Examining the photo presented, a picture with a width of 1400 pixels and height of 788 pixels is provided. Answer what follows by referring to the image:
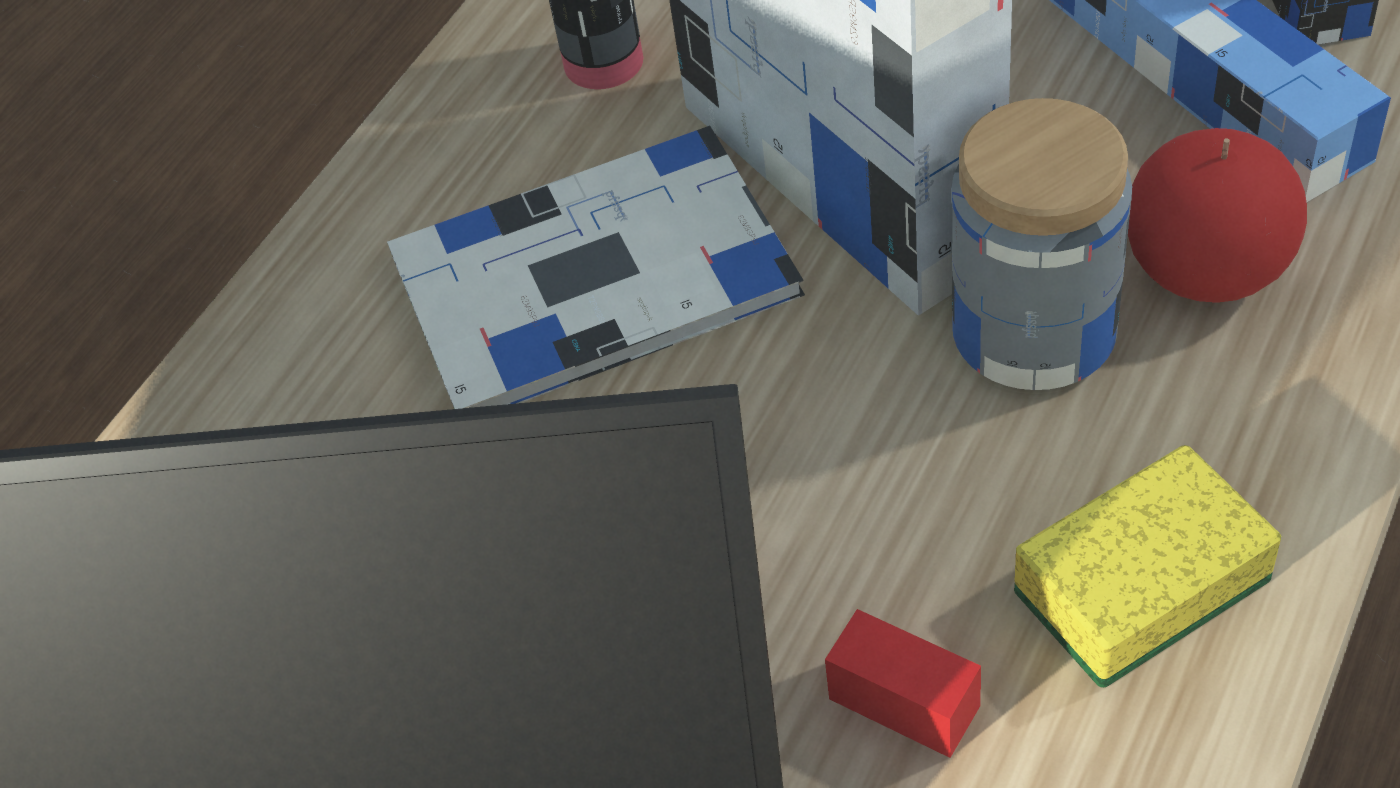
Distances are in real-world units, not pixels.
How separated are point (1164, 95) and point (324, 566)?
1.714 feet

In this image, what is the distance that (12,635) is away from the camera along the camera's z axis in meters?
0.63

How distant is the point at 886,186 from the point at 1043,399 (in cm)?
11.8

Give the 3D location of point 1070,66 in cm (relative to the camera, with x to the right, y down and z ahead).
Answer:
(19.1, -16.8, 95.3)

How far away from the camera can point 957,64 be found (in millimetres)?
757

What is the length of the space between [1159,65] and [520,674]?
488 millimetres

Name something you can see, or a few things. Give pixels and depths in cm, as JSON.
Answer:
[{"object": "sponge", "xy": [1145, 564], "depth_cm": 72.7}, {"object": "block", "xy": [903, 682], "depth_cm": 70.8}]

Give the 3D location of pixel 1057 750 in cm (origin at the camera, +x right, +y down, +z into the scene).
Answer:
(13.9, 13.8, 71.8)

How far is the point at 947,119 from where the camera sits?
77.7 cm

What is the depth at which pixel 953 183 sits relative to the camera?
778 millimetres

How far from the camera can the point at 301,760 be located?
65.1cm

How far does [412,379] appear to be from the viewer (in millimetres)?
871

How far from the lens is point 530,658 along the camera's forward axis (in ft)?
2.06

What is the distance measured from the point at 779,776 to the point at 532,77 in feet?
1.55

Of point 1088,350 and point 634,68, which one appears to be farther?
point 634,68

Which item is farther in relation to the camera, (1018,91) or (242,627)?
(1018,91)

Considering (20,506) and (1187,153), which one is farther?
(1187,153)

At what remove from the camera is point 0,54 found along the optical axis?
209.7 centimetres
